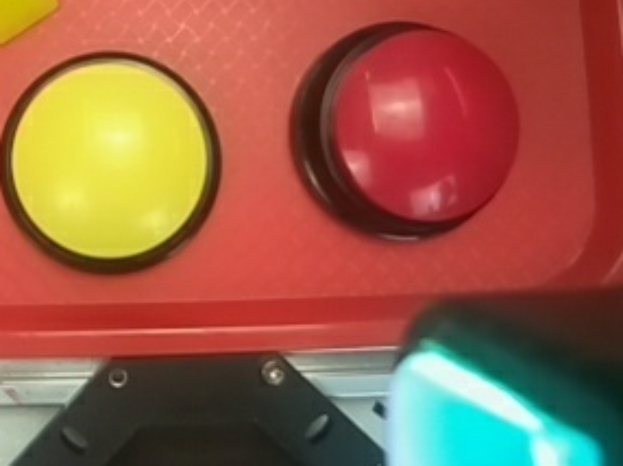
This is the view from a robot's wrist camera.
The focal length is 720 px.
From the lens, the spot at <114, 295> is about 28.1 cm away.
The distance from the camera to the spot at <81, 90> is 24.2 cm.
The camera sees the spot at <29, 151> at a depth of 23.9 cm.
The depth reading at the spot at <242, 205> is 29.3 cm.
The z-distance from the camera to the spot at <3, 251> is 26.9 cm.
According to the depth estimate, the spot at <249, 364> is 28.2 cm from the camera.
